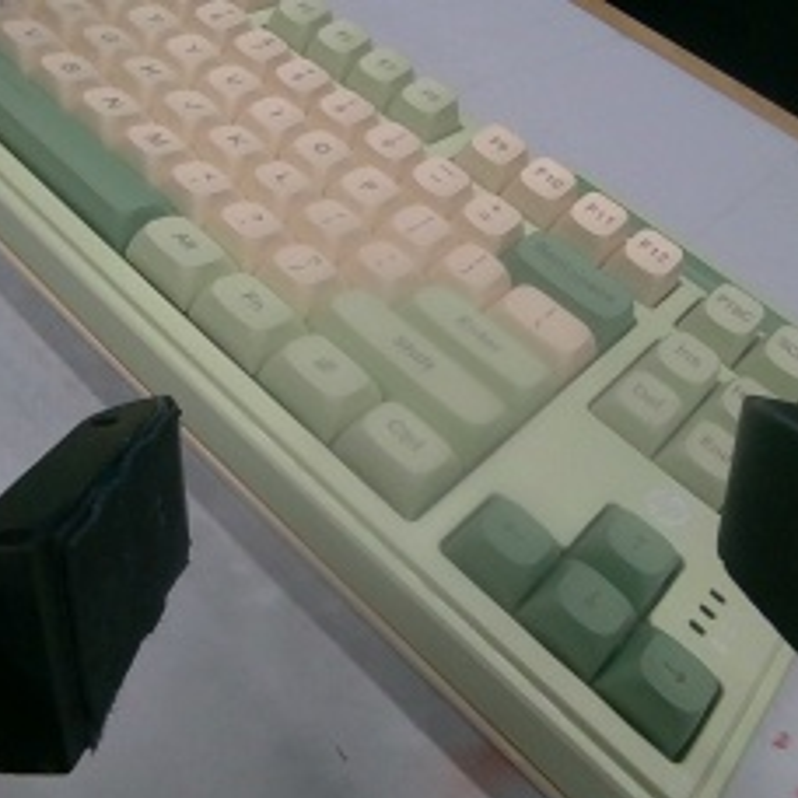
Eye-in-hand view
- Is the keyboard @ (460, 358) sitting left or right of the green space bar in the photo?
= right
- To put the Ctrl key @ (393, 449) at the green space bar, which way in the frame must it move? Answer with up or down.
= up
- The green space bar stays put; if you carried the Ctrl key there, would you move it right or left across the image?
= left
- Is the measured width of the Ctrl key below 40 millimetres?
= Yes.
- In the image, should the keyboard @ (460, 358) move up or down to reach the green space bar?
= up
